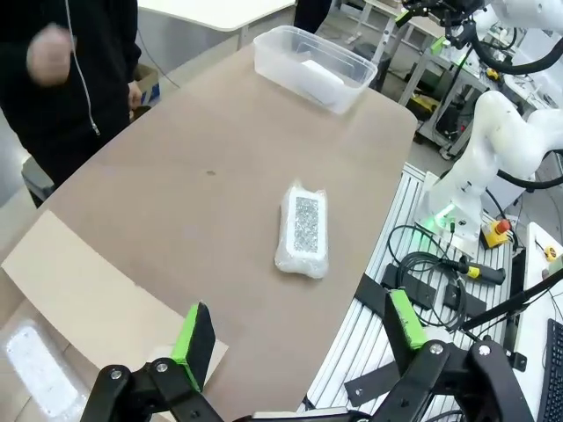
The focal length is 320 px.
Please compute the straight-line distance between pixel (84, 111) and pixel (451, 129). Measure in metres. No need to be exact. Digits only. 2.83
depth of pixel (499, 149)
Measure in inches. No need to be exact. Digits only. 28
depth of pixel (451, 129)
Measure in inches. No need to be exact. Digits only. 100
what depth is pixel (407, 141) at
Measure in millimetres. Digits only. 862
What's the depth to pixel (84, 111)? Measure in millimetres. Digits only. 556
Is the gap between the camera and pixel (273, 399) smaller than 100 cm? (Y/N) Y
